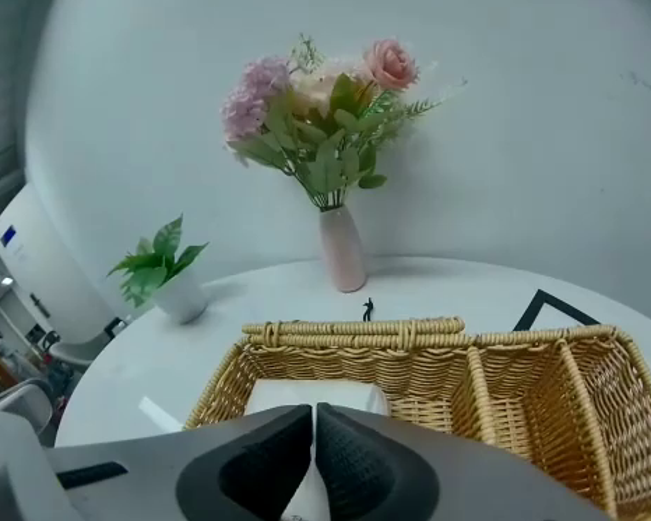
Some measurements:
Depth of the surface at (450, 287) from the viewer?

0.294 m

Find the depth of the surface at (389, 352).

0.136 m

If I'm looking through this camera, how far away is the surface at (247, 204)?

0.437 m

